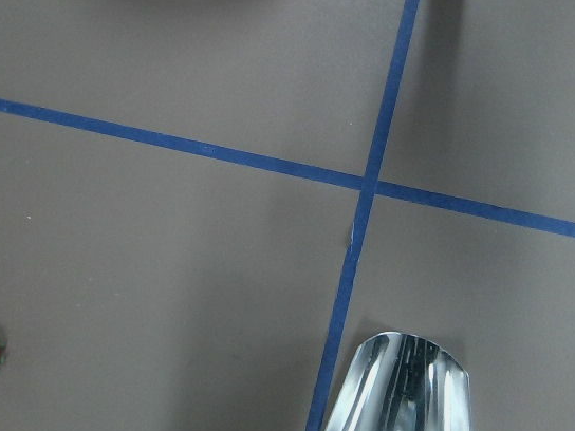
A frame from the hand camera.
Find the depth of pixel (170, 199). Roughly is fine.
14 inches.
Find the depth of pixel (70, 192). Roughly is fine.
14 inches.
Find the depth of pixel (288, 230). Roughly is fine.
14 inches.
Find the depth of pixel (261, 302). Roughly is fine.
13 inches.
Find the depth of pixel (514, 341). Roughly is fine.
13 inches.
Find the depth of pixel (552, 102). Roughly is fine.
13 inches.
